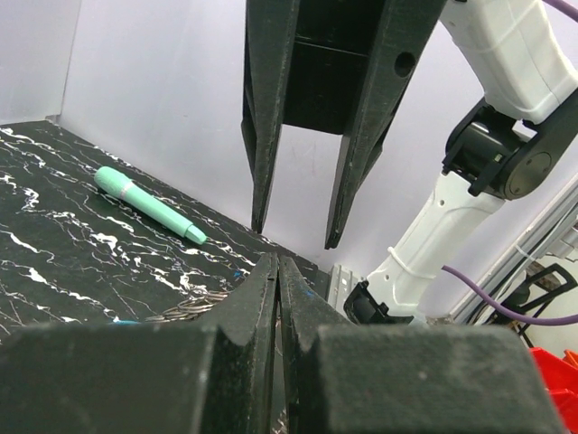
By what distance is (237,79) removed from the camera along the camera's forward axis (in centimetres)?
71.4

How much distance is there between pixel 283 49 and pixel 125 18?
0.749 metres

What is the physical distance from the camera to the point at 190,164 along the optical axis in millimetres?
804

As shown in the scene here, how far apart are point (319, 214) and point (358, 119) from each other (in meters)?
0.634

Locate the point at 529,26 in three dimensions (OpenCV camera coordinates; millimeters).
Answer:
(202, -157, 285)

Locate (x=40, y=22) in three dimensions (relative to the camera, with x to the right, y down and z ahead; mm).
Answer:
(-468, -382, 676)

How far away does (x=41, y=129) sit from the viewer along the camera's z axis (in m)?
0.753

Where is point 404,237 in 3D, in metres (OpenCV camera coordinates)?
(0.156, 0.022, 0.452)

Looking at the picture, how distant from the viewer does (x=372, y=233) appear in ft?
2.558

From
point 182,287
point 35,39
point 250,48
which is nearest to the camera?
point 250,48

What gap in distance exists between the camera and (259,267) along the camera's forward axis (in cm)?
12.5

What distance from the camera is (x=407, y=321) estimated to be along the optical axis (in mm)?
485

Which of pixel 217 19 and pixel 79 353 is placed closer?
pixel 79 353

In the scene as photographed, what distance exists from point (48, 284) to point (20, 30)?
1.691ft

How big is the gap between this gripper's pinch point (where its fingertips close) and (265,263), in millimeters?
17

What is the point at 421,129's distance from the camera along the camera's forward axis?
674 mm

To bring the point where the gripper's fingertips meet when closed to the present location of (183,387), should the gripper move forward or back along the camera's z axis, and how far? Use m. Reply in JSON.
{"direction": "back", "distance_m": 0.116}

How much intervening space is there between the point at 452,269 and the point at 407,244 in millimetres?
70

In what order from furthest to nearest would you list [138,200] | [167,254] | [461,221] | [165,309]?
[138,200] > [167,254] > [165,309] > [461,221]

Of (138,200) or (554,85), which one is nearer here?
(554,85)

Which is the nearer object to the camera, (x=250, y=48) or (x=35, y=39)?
(x=250, y=48)

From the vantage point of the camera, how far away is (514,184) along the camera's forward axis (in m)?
0.361

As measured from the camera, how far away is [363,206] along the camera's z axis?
75.9 cm

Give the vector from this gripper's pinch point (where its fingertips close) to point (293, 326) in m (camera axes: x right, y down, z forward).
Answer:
(0.004, 0.005, -0.072)

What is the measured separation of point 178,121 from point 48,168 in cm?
26.9

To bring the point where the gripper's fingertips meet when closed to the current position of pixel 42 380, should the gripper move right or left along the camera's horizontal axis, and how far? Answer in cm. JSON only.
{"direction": "left", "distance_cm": 1.9}

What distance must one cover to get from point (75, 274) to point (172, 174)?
393mm
